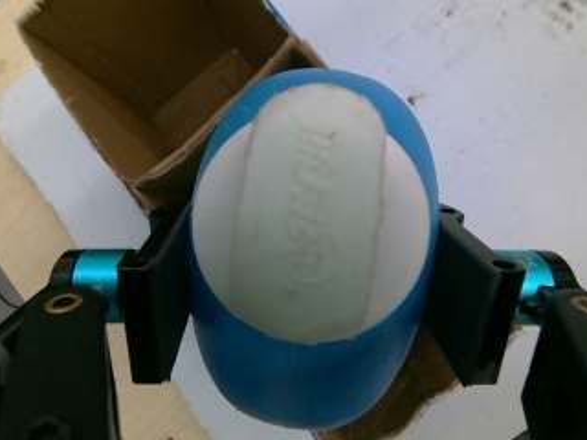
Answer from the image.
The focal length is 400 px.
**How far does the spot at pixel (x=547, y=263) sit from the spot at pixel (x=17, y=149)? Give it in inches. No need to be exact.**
16

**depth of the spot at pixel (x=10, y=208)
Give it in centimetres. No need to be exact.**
36

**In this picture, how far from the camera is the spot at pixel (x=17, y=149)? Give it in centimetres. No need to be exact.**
36

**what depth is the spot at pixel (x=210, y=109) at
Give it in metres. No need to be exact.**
0.32

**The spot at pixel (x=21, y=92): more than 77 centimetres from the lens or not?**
no

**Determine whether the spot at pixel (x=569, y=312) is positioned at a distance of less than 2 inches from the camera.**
no

